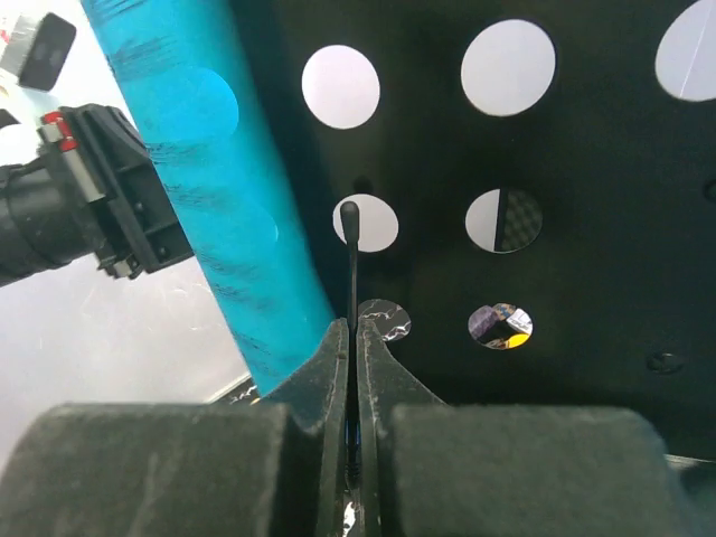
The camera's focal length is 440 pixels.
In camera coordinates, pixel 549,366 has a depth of 16.1 cm.
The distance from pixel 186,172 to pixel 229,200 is 1.6 cm.
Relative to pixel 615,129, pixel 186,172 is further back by 3.9 cm.
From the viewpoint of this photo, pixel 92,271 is 61.5 cm away.
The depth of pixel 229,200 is 14.6 cm.
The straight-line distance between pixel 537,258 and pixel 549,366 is 5.1 cm.
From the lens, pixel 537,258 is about 13.2 cm away.
